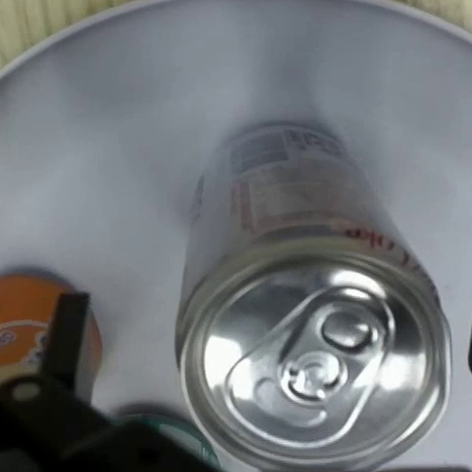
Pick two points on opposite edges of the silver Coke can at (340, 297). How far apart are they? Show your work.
True size ~ 5.0 cm
Opposite edges: (182, 297), (436, 297)
Apparent size = 436 - 182 = 254 px
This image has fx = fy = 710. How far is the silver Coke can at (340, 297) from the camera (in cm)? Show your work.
Depth = focal length * true size / apparent size = 710 * 5.0 / 254 = 14.0 cm
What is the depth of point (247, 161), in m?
0.196
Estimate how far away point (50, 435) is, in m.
0.100
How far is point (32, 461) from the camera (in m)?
0.106
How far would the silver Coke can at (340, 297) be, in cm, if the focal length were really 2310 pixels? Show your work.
Depth = focal length * true size / apparent size = 2310 * 5.0 / 254 = 45.5 cm
